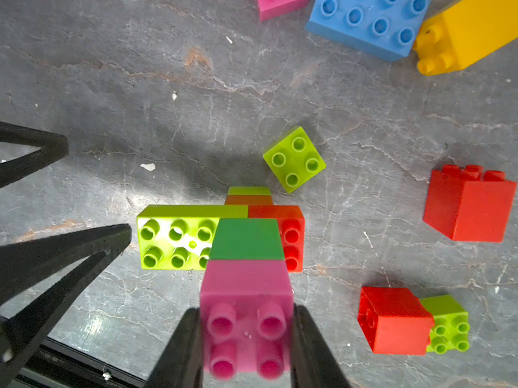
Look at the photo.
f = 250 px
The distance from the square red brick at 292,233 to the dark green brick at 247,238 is 3.9 cm.
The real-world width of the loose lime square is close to 3.1 cm.
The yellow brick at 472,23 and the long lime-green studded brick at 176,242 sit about 19.8 cm from each other.
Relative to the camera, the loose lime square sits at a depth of 16.9 cm.
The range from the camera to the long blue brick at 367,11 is 14.8 cm.
